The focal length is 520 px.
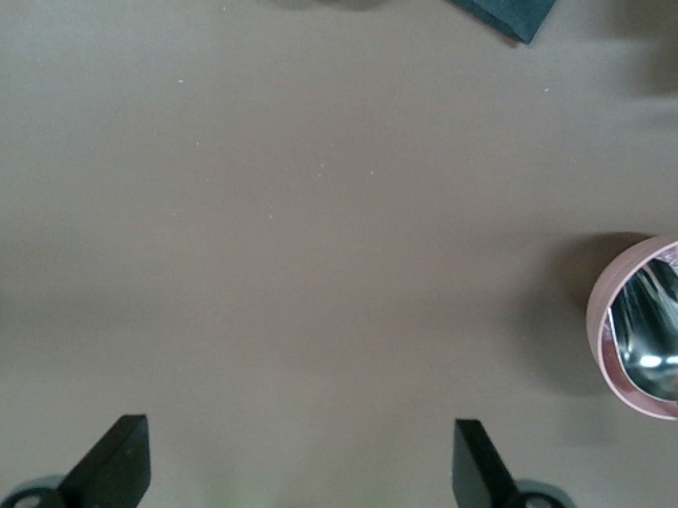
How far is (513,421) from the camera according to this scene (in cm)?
63.1

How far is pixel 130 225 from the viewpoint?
56.1cm

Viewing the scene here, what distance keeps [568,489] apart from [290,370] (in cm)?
38.8

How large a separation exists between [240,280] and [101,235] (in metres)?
0.16

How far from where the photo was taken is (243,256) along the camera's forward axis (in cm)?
57.1

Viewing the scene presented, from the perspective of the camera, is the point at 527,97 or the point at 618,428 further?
the point at 618,428

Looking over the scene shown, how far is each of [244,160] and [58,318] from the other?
28.5cm

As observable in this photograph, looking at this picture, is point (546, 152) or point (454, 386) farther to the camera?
point (454, 386)

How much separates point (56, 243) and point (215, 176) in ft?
0.63

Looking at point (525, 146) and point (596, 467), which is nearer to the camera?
point (525, 146)

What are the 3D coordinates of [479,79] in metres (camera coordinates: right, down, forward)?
(0.141, -0.176, 0.518)

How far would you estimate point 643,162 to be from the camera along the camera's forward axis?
0.54 meters

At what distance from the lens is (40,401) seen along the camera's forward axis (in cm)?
62.2

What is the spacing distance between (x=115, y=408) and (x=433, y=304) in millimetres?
398

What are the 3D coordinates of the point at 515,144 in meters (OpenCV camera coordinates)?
(0.183, -0.115, 0.536)

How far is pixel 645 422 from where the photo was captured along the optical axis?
632 mm

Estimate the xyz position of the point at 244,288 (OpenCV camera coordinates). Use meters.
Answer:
(-0.106, 0.039, 0.581)

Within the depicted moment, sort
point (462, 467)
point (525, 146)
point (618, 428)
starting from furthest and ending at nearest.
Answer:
point (618, 428) > point (525, 146) > point (462, 467)

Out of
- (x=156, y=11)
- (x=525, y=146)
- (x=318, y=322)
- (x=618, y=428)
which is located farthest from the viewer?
(x=618, y=428)

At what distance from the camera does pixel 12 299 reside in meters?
0.58

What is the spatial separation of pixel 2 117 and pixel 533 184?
55.9 centimetres

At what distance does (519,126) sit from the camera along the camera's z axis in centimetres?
53.1

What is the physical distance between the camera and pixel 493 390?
2.030 feet
